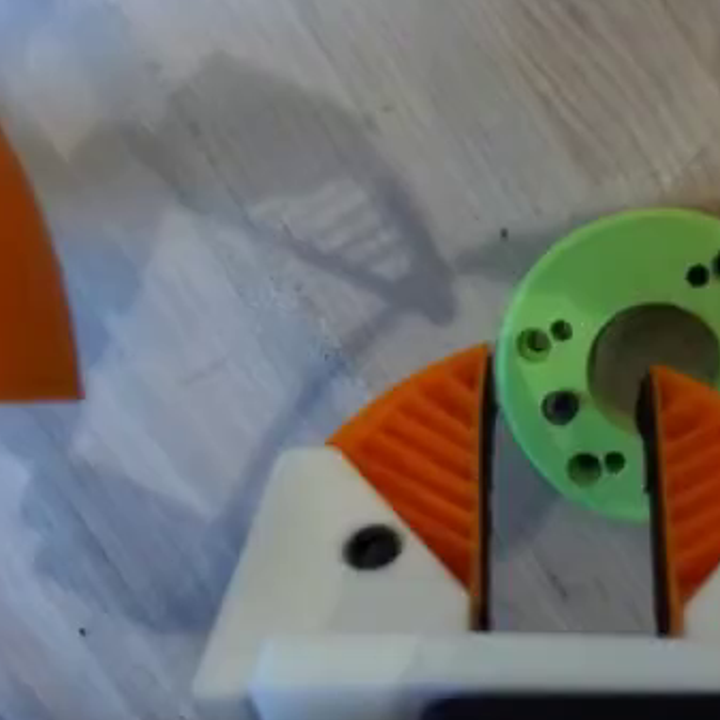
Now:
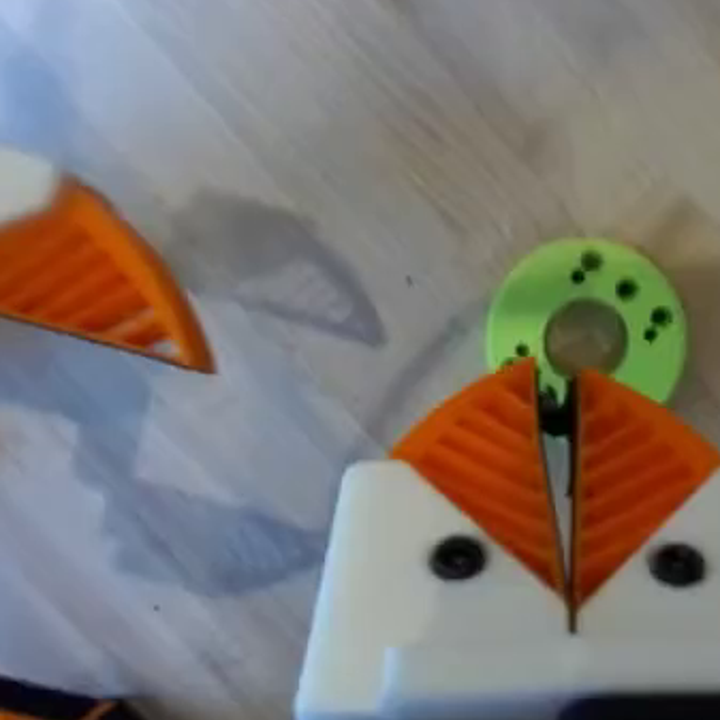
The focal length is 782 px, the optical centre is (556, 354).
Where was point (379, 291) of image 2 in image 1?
[455, 243]
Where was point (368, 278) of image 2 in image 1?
[442, 222]
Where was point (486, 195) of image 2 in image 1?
[642, 120]
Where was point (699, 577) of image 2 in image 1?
on the gripper
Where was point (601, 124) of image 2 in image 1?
out of view
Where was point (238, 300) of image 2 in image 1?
[246, 225]
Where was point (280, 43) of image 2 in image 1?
out of view
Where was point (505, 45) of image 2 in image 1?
out of view
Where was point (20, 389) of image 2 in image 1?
out of view
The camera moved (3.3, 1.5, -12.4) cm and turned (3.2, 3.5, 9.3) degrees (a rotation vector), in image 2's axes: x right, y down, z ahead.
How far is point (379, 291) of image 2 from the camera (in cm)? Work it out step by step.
In image 1: (455, 243)
Lens distortion: small
Without the rotation = (455, 243) rotated by (-3.2, -3.5, -9.3) degrees = (394, 308)
Disparity in y = 308 - 291 = 17 px
Pixels from centre = 308 - 354 = -46 px
Depth = (focal length * move down - pixels from centre * move ahead) / disparity = (782 * 1.5 - (-46) * (-12.4)) / 17 = (1173 - 570.4) / 17 = 602.6 / 17 = 35.4 cm
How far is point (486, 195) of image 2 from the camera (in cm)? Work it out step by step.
In image 1: (642, 120)
Lens distortion: small
Without the rotation = (642, 120) rotated by (-3.2, -3.5, -9.3) degrees = (559, 161)
Disparity in x = 559 - 486 = 73 px
Pixels from centre = 559 - 556 = 3 px
Depth = (focal length * move right - pixels from centre * move ahead) / disparity = (782 * 3.3 - 3 * (-12.4)) / 73 = (2580.6 - (-37.2)) / 73 = 2617.8 / 73 = 35.9 cm
